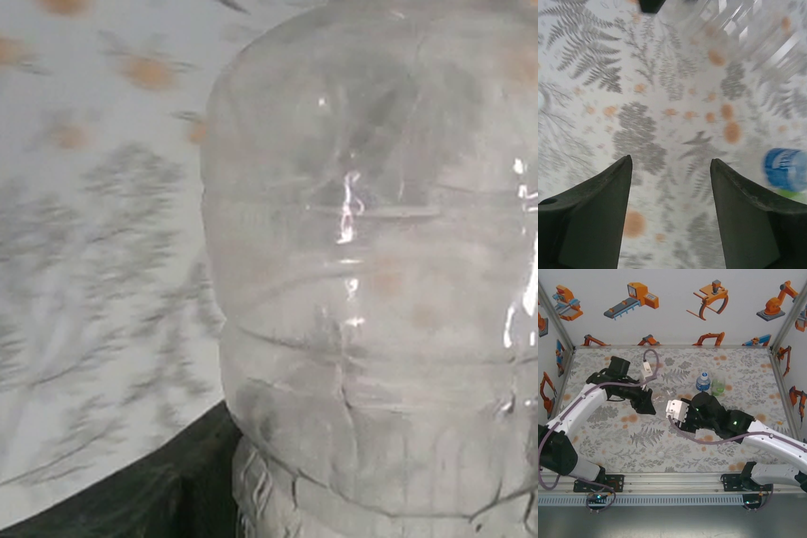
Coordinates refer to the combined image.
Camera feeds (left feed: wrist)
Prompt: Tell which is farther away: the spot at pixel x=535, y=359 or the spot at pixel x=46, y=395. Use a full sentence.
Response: Of the spot at pixel x=535, y=359 and the spot at pixel x=46, y=395, the more remote from the camera is the spot at pixel x=46, y=395.

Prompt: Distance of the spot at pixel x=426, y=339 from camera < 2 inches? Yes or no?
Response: no

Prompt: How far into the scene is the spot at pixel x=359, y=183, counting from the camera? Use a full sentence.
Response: Relative to the camera, the spot at pixel x=359, y=183 sits at a depth of 3.8 inches.

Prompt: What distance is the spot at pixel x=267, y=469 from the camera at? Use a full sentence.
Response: Measured from the camera, the spot at pixel x=267, y=469 is 4.3 inches away.

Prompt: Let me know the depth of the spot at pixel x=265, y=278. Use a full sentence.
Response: The distance between the lens and the spot at pixel x=265, y=278 is 4.1 inches.

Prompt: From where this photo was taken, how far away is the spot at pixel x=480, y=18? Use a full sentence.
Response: The spot at pixel x=480, y=18 lies at roughly 3.8 inches from the camera.

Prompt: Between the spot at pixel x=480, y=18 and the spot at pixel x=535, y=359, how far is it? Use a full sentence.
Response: The spot at pixel x=535, y=359 and the spot at pixel x=480, y=18 sit about 1.8 inches from each other.

